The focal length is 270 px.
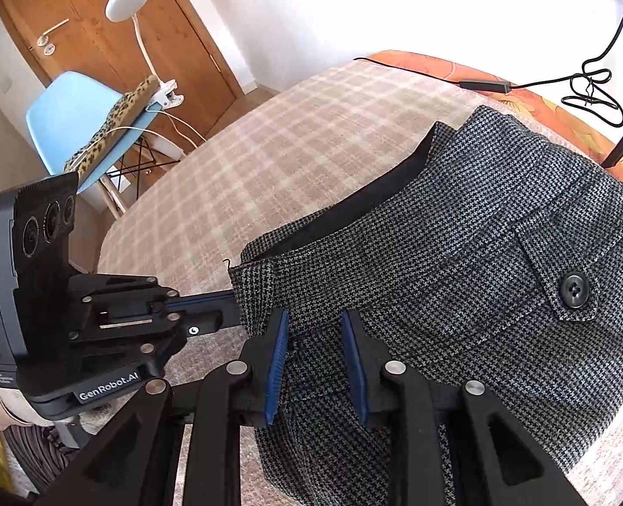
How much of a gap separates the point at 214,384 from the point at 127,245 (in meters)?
0.307

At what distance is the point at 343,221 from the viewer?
147 mm

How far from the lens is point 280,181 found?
0.769 feet

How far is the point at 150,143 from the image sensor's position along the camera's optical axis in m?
0.648

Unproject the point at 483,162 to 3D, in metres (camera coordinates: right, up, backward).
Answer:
(0.095, 0.049, -0.119)

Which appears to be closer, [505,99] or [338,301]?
[338,301]

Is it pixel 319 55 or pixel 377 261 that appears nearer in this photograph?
pixel 377 261

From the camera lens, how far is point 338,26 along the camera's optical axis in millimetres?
442

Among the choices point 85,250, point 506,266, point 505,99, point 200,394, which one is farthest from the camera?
point 85,250

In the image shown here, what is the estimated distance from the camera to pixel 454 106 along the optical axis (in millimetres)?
222

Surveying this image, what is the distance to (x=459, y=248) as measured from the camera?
0.382 feet

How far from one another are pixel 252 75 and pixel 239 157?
137.1cm

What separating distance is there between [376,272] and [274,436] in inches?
3.58

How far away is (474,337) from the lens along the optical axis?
0.096 meters

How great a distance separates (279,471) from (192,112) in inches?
56.67

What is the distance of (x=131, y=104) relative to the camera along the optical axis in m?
0.453

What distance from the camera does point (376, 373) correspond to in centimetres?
7.5

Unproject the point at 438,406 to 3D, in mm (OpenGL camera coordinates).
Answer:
(37, -44, -62)

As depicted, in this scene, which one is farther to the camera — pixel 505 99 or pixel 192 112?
pixel 192 112

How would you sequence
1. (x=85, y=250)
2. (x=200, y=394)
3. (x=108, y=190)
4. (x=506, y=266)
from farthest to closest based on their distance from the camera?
(x=85, y=250)
(x=108, y=190)
(x=506, y=266)
(x=200, y=394)

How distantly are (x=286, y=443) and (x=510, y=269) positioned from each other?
0.426ft

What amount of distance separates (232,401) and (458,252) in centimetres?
11.4

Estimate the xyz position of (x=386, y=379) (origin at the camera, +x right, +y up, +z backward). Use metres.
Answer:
(0.022, -0.037, -0.070)
